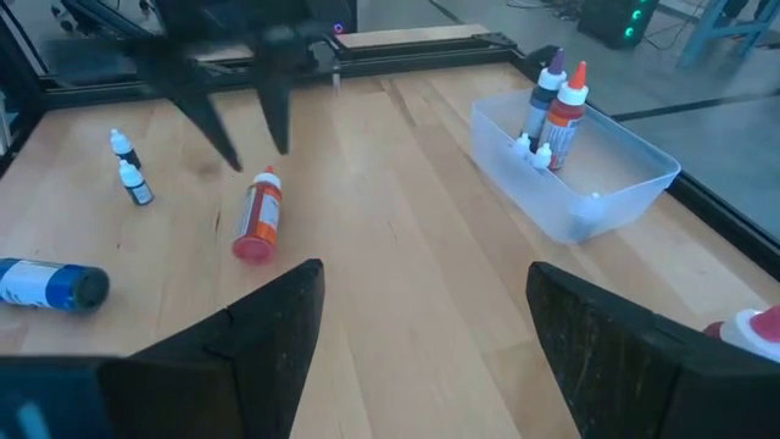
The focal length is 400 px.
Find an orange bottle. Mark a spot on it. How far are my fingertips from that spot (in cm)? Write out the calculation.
Where the fingertips would meet: pixel (427, 284), depth ≈ 10.9 cm
Orange bottle: pixel (255, 218), depth ≈ 34.9 cm
Forward = object depth − fingertip depth = 34.9 − 10.9 = 24.0 cm
Right of the fingertips ≈ -12.9 cm
Down from the fingertips ≈ -1.7 cm
Distance = √(forward² + right² + down²) = √(24.0² + (-12.9)² + (-1.7)²) = 27.3 cm
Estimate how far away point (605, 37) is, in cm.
308.4
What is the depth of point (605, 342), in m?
0.075
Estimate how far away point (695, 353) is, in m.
0.061
